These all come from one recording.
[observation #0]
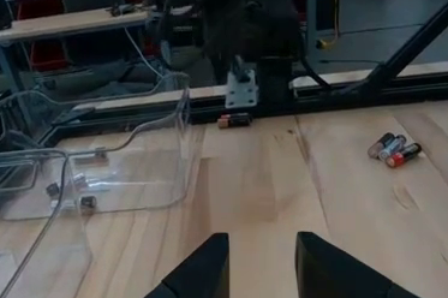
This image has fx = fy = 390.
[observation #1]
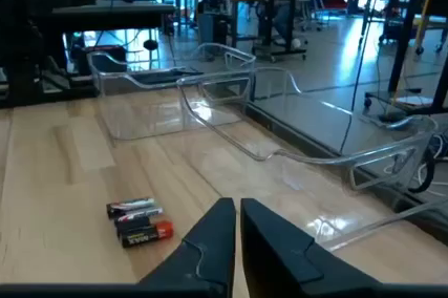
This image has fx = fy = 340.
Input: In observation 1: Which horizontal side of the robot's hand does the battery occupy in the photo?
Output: left
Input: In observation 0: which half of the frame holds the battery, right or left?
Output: right
